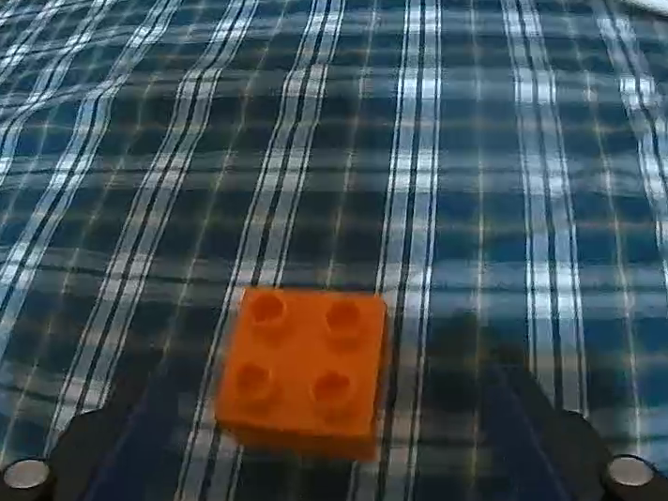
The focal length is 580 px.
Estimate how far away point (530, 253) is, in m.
0.143
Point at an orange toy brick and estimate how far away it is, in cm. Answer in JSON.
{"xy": [299, 387], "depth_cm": 11.0}
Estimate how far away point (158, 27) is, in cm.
23.4
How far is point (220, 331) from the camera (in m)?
0.141
